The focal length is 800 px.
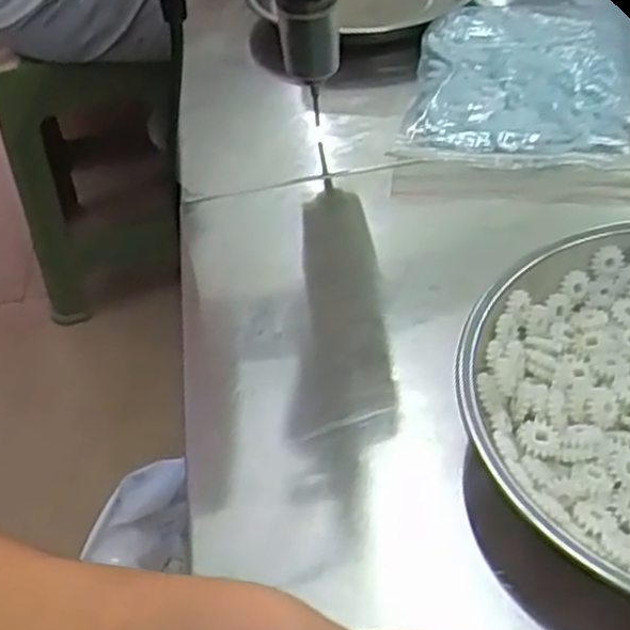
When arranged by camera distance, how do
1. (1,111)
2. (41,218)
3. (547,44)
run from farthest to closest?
(41,218)
(1,111)
(547,44)

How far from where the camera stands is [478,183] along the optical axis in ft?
1.533

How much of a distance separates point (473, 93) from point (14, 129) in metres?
0.993

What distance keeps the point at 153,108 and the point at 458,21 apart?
0.656 metres

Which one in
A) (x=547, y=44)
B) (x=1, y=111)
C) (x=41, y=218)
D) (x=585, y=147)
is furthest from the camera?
(x=41, y=218)

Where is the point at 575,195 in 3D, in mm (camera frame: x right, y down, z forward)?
(147, -67, 456)

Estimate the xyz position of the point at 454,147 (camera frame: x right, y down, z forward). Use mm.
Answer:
(81, -97, 467)

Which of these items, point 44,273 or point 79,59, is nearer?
point 79,59

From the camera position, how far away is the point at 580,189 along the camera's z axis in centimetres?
45.4

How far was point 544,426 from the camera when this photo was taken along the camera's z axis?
12.17 inches

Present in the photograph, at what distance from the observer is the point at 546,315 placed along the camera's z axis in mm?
353

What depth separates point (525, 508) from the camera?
10.48 inches

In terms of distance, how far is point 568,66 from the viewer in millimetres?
495

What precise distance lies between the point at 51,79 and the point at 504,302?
99.3cm

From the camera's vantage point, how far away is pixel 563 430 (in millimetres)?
309

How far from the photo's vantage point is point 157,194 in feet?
5.042

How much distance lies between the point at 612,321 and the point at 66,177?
1.453 m

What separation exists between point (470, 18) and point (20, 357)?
1207 millimetres

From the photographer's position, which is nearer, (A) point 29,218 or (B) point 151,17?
(B) point 151,17

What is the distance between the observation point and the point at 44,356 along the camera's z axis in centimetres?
149.8

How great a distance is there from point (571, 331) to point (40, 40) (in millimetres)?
996

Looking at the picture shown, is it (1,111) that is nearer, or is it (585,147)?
(585,147)

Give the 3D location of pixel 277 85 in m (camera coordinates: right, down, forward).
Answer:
(-0.028, -0.167, 0.586)
